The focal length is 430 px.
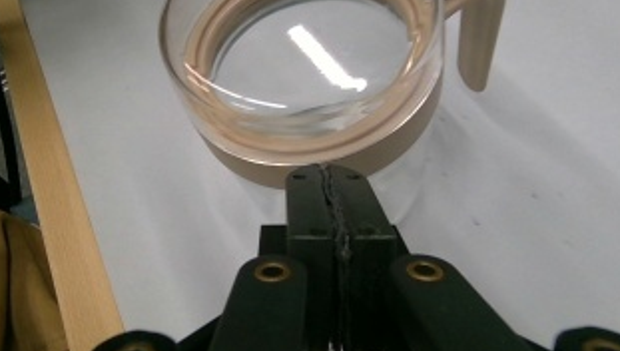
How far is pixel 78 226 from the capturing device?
0.217 metres

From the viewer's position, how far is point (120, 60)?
0.260 meters

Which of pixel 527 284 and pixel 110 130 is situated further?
pixel 110 130

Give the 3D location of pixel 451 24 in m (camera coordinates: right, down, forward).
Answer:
(0.075, -0.080, 0.232)

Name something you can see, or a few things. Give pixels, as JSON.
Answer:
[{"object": "tan handle", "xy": [477, 20]}]

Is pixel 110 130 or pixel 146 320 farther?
pixel 110 130

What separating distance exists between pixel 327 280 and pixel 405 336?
0.018 meters

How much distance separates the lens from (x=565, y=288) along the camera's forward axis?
0.173 m

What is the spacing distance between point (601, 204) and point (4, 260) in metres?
0.298

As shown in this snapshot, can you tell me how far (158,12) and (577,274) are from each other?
0.266 metres

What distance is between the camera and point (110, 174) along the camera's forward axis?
0.227 metres

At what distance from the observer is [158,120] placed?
237mm

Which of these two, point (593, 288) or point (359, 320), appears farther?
point (593, 288)

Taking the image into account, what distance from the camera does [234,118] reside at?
0.401 ft

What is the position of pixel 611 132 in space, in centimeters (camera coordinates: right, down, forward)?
(13.1, -1.9, 19.5)

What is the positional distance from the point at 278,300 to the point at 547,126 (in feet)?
0.596

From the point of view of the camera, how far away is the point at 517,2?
0.232 meters

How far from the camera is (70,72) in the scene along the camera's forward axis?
0.262 m
